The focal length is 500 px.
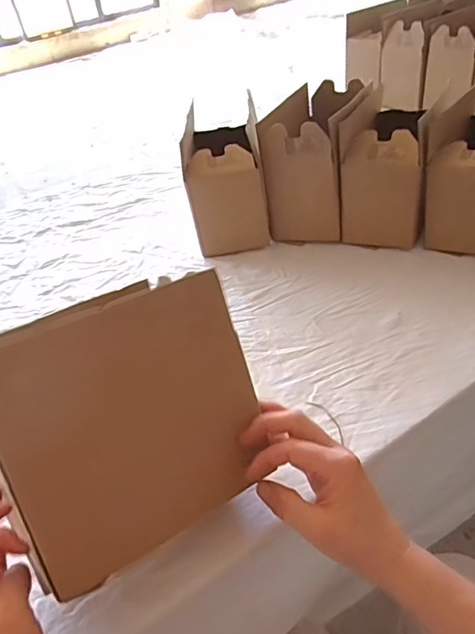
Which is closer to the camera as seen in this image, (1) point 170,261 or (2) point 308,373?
(2) point 308,373

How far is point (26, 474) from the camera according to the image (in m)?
0.331

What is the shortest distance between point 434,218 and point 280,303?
0.859 feet

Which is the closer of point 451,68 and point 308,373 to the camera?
point 308,373

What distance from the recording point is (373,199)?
725 mm

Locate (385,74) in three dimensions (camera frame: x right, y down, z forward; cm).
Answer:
(35.6, -58.3, 120.1)

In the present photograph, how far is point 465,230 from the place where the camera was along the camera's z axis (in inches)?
27.93

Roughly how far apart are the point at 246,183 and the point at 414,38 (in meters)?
0.692

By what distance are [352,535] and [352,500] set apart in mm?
23

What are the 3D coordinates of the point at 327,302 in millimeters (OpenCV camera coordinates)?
(122, -20, 677)

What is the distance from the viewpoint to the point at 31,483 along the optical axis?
0.333 metres

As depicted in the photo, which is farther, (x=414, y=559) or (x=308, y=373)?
(x=308, y=373)

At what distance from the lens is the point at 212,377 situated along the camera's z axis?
400 millimetres

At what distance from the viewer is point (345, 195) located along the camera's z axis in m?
0.735

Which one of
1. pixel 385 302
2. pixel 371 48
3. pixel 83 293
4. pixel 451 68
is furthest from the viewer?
pixel 371 48

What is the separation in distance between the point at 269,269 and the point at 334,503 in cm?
43.7

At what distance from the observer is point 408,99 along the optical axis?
1.187 meters

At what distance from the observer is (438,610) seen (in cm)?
34.2

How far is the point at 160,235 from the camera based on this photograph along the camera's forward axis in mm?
859

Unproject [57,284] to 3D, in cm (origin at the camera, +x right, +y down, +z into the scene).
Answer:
(-27.6, -4.9, 76.7)

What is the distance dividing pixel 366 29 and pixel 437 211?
726 mm

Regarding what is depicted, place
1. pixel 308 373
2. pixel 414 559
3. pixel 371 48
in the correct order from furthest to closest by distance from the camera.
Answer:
pixel 371 48, pixel 308 373, pixel 414 559

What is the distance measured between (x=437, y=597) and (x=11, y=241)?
836 millimetres
